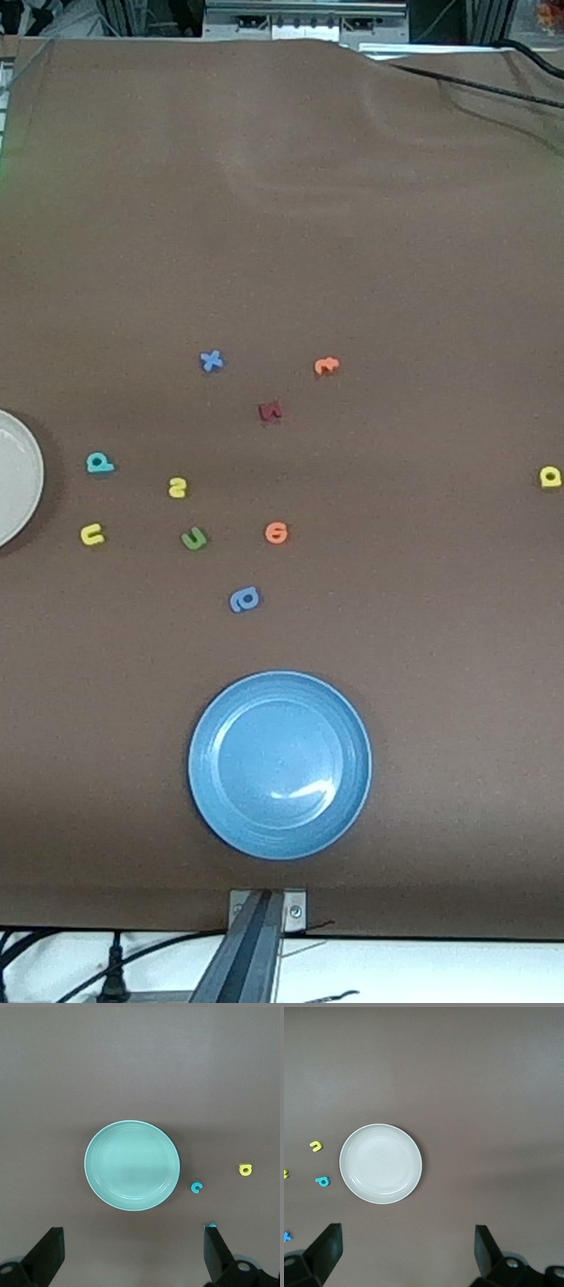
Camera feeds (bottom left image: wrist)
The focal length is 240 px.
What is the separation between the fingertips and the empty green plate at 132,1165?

approx. 13.8 inches

